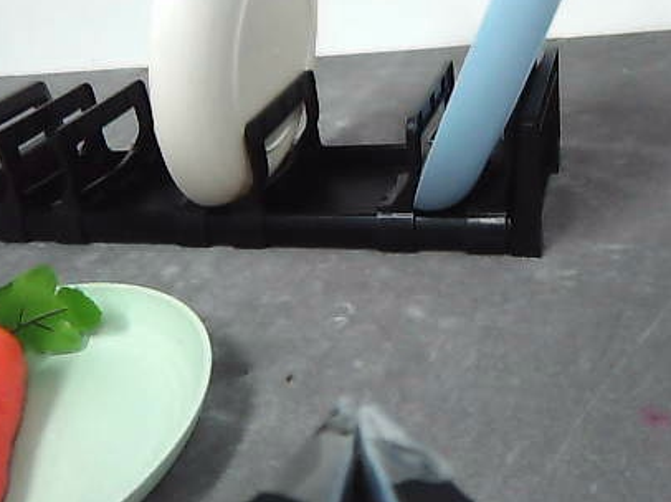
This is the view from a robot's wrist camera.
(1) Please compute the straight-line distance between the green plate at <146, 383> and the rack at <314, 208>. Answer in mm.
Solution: Best guess: 170 mm.
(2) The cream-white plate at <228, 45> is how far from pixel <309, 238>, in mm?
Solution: I get 123 mm.
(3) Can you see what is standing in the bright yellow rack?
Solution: The rack is actually black, and it holds a cream dish and a blue one.
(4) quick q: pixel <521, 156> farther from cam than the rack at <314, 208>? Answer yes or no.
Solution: no
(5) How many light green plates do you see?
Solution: I see one light green plate.
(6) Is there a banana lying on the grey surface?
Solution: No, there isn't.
